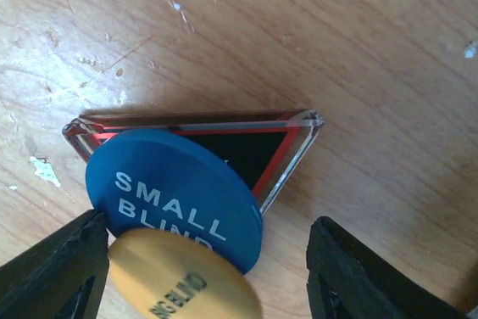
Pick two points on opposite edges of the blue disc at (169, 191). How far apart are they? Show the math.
Physical size ≈ 4.5 cm
Endpoints: (86, 168), (261, 218)
Apparent size = √((261 - 86)² + (218 - 168)²) = 182 px
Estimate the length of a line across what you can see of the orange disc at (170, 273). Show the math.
Physical size ≈ 3.5 cm
Endpoints: (109, 273), (240, 273)
Apparent size = 240 - 109 = 131 px
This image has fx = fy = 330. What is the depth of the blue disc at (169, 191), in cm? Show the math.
Distance = focal length × physical size / apparent size = 330 × 4.5 / 182 = 8.2 cm
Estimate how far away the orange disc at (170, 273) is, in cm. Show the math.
Distance = focal length × physical size / apparent size = 330 × 3.5 / 131 = 8.8 cm
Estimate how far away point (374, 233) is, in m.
0.101
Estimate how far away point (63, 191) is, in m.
0.107
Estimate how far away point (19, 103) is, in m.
0.097
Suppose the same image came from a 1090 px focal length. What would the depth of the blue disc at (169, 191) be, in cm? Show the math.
Distance = focal length × physical size / apparent size = 1090 × 4.5 / 182 = 27.0 cm
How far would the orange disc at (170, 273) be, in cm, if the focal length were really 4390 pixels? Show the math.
Distance = focal length × physical size / apparent size = 4390 × 3.5 / 131 = 117.3 cm
